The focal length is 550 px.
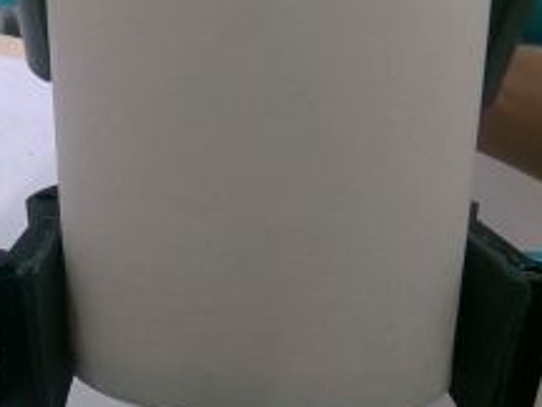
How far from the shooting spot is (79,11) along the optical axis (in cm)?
6.5

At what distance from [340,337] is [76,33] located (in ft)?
0.16

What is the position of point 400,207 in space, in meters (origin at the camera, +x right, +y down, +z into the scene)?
(0.016, 0.001, 0.070)

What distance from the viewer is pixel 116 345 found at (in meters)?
0.07

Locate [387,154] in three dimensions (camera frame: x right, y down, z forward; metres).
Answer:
(0.014, -0.006, 0.067)

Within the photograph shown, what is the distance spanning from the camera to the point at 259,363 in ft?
0.22

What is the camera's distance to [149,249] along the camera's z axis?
66mm

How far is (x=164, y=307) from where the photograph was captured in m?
0.07

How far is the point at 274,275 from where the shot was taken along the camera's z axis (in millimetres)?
66

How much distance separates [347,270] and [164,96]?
3.0 centimetres

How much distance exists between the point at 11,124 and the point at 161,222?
382 millimetres

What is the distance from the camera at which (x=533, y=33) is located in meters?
0.12

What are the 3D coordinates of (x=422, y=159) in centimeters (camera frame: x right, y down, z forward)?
(1.8, -0.5, 7.0)

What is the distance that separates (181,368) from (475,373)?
0.04m

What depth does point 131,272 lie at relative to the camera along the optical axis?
2.66 inches

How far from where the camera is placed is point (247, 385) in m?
0.07

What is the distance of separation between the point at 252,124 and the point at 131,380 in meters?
0.04
